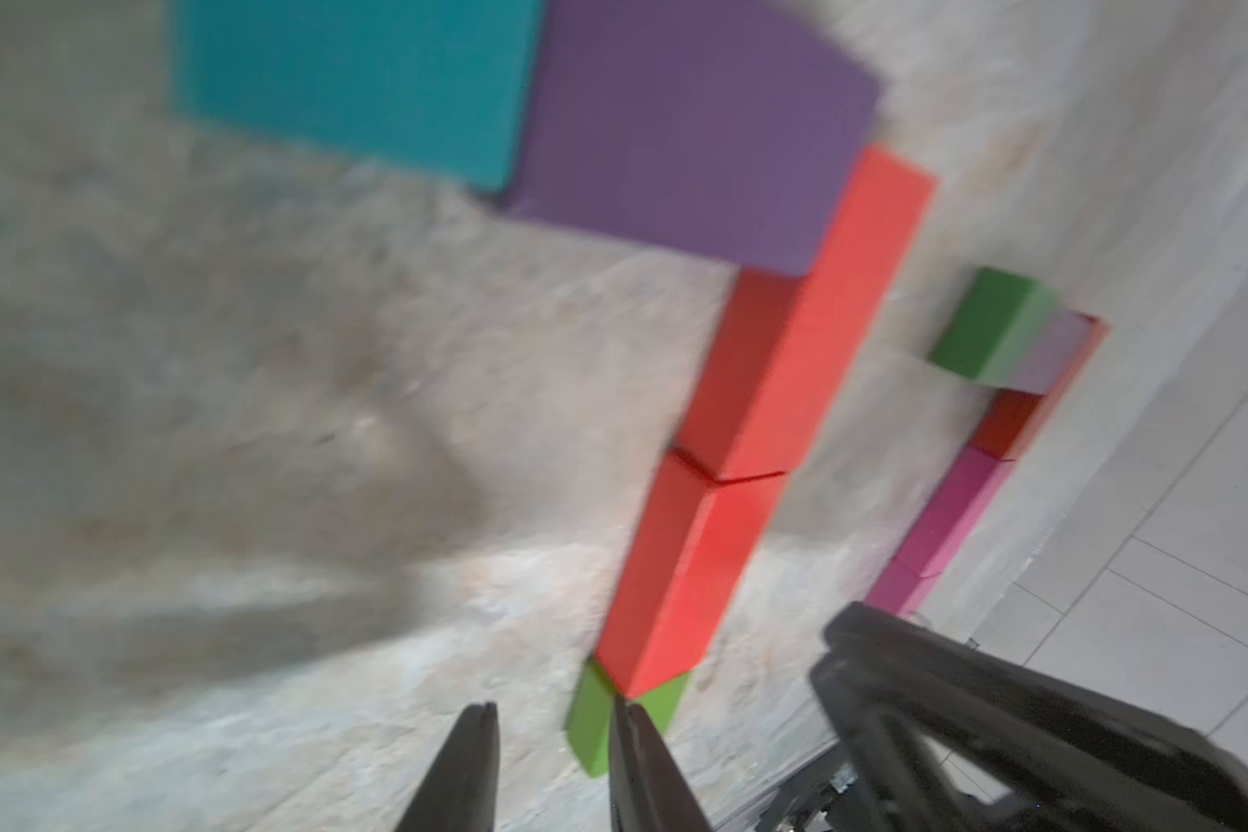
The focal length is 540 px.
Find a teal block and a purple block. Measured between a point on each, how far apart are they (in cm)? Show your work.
Teal block: at (357, 31), depth: about 4.3 cm
Purple block: at (698, 121), depth: about 6.4 cm
Difference across the image: about 3.3 cm
Depth difference = 6.4 - 4.3 = 2.1 cm
Total distance = sqrt(difference across the image^2 + depth difference^2) = sqrt(3.3^2 + 2.1^2) = 3.9 cm
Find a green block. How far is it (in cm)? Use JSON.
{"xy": [1006, 311], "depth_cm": 15.5}
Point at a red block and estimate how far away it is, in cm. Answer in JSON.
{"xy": [703, 524], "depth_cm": 11.2}
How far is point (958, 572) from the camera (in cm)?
35.8
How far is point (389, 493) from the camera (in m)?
0.08
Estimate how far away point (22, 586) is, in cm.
6.1
